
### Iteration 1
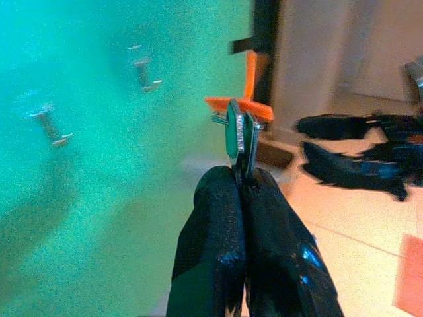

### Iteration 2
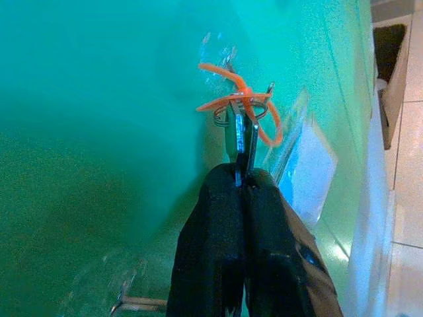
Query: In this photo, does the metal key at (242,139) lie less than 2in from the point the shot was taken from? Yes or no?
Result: No
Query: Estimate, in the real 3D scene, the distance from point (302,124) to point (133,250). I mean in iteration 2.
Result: 5.1in
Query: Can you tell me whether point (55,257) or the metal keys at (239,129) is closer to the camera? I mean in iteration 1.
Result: The metal keys at (239,129)
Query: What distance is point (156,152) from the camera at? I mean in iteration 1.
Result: 10.3in
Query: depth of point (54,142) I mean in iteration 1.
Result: 6.4in
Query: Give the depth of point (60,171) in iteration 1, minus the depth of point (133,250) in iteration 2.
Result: 3.5in
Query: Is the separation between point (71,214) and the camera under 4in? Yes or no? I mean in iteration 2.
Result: Yes
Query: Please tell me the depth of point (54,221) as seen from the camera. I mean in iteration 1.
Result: 7.2in
